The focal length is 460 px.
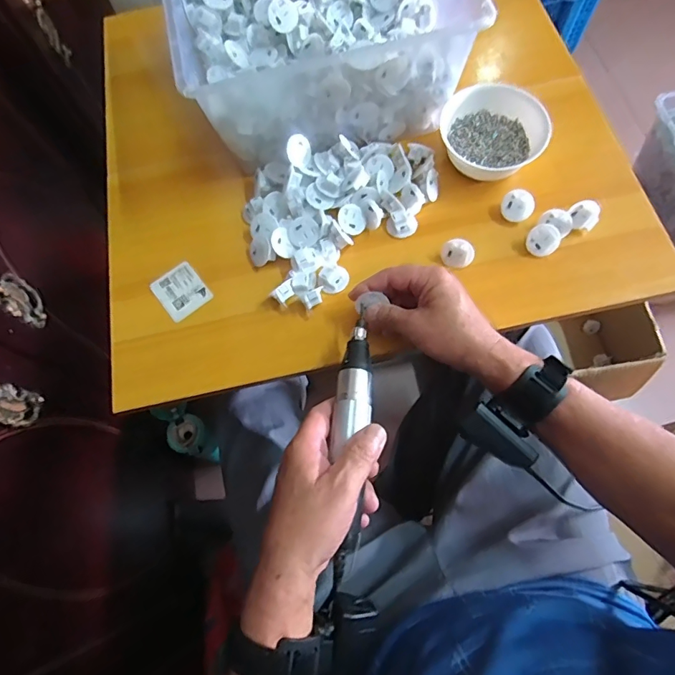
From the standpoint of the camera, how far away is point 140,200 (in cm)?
56.4

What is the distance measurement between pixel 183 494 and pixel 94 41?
28.26 inches

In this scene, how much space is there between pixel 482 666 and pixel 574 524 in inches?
9.35

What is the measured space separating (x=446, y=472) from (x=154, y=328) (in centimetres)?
38.2

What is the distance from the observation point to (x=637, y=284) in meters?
0.475

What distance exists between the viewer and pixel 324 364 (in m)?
0.466

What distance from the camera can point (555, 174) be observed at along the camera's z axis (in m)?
0.544

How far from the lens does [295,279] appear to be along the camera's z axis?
0.485 metres

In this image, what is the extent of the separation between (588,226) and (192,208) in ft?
1.470

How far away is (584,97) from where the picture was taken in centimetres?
54.9

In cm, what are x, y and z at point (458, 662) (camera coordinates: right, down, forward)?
(8.3, 22.1, 31.4)

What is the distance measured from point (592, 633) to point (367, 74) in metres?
0.504

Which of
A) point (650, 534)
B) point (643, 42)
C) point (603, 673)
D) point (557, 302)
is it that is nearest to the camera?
point (603, 673)

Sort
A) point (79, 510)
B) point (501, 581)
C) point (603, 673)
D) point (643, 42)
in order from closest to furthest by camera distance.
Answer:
1. point (603, 673)
2. point (501, 581)
3. point (79, 510)
4. point (643, 42)

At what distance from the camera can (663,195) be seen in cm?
86.4

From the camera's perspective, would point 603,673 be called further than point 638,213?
No

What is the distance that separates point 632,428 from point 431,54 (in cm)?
39.9

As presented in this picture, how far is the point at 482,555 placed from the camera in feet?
1.495

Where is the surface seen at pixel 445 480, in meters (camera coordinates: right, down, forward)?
(0.130, 0.173, 0.560)

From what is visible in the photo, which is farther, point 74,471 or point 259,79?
point 74,471

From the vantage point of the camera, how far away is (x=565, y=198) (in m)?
0.531

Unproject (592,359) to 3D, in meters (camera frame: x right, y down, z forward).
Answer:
(0.516, 0.044, 0.936)

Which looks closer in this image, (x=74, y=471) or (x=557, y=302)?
(x=557, y=302)
